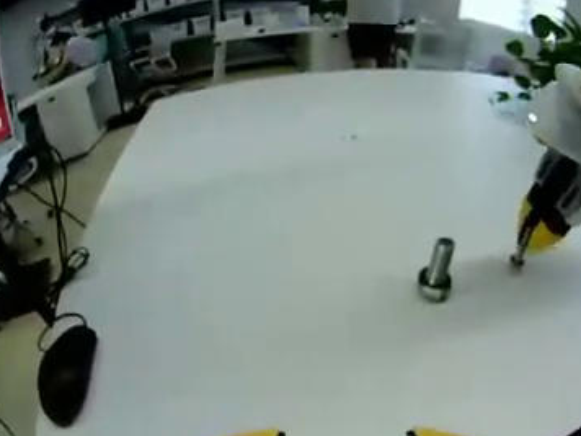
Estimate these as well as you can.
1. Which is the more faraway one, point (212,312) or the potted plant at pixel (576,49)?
It would be the potted plant at pixel (576,49).
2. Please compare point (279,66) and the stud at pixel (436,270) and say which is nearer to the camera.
Going with the stud at pixel (436,270).
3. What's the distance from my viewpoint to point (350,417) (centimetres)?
It's 23.6 centimetres away.
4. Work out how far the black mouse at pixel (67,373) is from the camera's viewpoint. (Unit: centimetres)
It's roughly 26.6 centimetres from the lens.
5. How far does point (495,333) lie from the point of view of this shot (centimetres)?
Roughly 27.7 centimetres from the viewpoint.
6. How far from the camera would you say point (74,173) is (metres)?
That's 2.702 metres.
